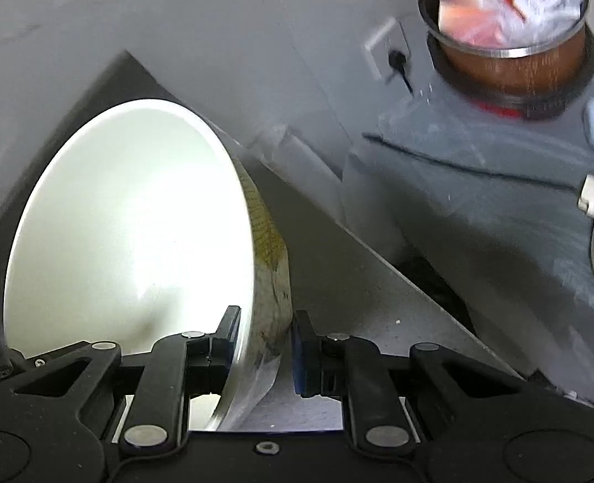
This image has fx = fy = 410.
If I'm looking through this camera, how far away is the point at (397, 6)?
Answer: 57.8 cm
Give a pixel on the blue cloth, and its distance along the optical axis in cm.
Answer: blue cloth not found
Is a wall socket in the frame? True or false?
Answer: true
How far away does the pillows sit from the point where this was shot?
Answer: pillows not visible
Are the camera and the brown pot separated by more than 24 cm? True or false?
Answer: true
